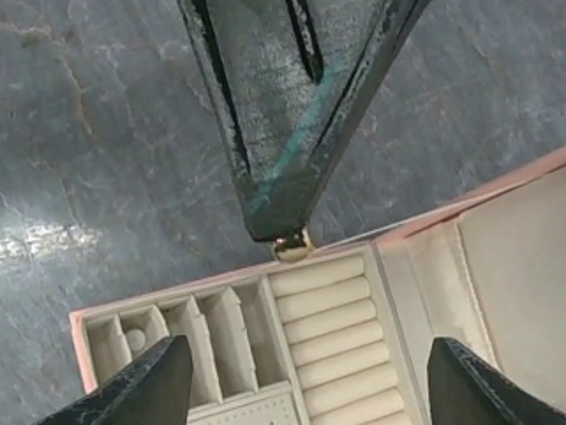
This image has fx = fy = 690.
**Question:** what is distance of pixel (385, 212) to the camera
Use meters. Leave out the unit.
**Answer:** 0.491

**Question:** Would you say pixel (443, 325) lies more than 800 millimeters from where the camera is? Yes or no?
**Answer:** No

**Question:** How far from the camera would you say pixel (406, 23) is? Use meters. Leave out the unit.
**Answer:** 0.157

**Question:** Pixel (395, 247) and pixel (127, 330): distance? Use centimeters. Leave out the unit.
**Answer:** 15.6

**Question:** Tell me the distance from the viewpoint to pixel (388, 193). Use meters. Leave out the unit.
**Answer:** 0.495

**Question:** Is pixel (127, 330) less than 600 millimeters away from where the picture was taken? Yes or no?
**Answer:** Yes

